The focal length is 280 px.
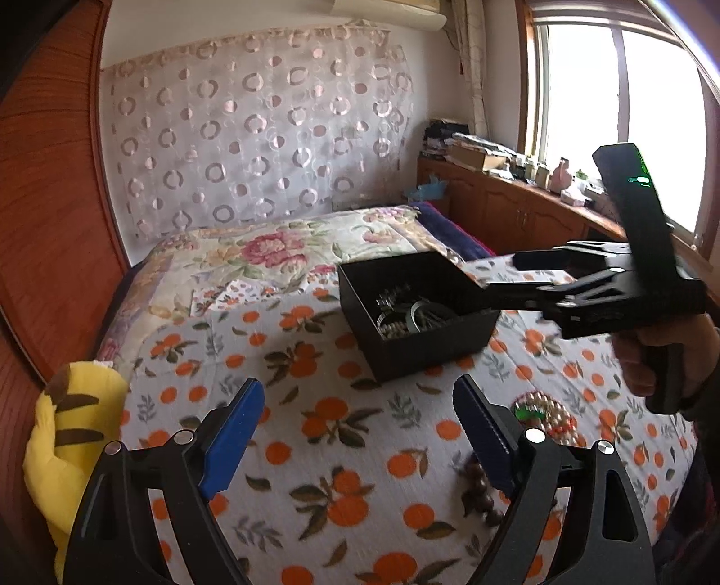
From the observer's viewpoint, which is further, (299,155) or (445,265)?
(299,155)

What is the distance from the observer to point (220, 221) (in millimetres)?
1807

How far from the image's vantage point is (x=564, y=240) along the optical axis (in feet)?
3.595

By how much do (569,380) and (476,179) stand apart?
67.55 inches

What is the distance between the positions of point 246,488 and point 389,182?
7.436 feet

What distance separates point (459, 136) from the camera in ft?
5.128

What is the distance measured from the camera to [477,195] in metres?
1.607

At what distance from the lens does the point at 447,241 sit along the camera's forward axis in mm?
1151

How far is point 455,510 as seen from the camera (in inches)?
5.73

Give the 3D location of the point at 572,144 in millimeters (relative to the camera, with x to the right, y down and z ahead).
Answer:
(1429, -1092, 1200)

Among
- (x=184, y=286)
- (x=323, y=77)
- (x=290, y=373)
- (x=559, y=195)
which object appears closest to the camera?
(x=290, y=373)

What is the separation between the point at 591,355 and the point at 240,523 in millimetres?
400

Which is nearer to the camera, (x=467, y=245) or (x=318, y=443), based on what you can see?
(x=318, y=443)

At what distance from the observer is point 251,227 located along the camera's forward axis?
125.5cm

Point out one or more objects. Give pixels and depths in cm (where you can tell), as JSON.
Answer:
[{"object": "cream quilt", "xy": [270, 243], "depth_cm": 111.2}, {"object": "black box", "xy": [423, 315], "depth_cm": 29.2}, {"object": "white bedspread", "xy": [315, 405], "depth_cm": 22.2}, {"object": "sheer white curtain", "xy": [252, 135], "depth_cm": 154.6}, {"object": "yellow plush toy", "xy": [68, 432]}]

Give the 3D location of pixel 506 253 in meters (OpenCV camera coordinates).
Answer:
(0.903, -0.327, 1.507)

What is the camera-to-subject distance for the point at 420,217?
135.0 cm

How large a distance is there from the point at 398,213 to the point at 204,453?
1.466 metres
